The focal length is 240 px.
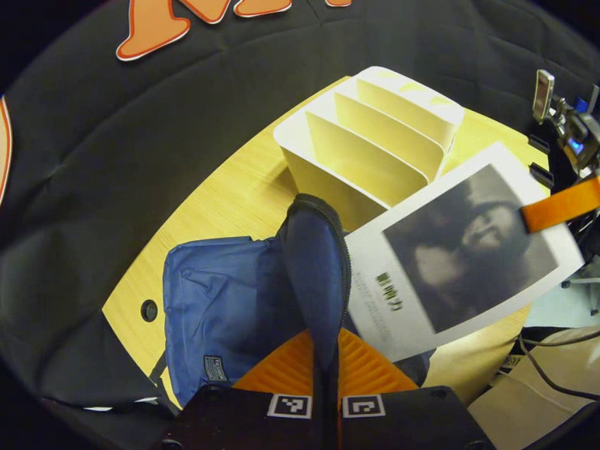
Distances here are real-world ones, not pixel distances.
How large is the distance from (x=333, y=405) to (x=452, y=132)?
446 millimetres

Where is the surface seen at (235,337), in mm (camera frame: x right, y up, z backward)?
(-93, -174, -290)

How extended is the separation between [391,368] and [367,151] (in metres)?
0.31

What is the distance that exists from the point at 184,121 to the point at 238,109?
13.3cm

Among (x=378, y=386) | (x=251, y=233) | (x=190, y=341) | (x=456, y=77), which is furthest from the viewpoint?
(x=456, y=77)

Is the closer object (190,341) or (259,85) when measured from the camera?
(190,341)

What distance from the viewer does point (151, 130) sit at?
32.7cm

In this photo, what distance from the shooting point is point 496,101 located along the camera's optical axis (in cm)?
65.8

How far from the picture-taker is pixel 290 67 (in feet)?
1.54

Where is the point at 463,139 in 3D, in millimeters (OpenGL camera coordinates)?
(386, 241, -443)

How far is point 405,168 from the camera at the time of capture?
29.7cm

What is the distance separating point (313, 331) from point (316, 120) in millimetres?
324

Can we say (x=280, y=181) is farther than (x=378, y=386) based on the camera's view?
Yes

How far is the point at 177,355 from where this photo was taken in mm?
278

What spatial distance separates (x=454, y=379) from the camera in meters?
0.23

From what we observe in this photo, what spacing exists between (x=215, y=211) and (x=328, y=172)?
0.900 ft

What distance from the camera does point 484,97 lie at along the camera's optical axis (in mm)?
686

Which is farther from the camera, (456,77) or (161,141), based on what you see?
(456,77)

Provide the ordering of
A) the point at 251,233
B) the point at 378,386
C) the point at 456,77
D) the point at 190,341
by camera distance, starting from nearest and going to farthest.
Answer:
1. the point at 378,386
2. the point at 190,341
3. the point at 251,233
4. the point at 456,77

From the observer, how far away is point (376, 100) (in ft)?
1.22

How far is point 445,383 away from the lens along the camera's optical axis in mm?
236

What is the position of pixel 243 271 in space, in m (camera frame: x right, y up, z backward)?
(-0.084, -0.077, -0.340)

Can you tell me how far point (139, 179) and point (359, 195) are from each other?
38.6cm
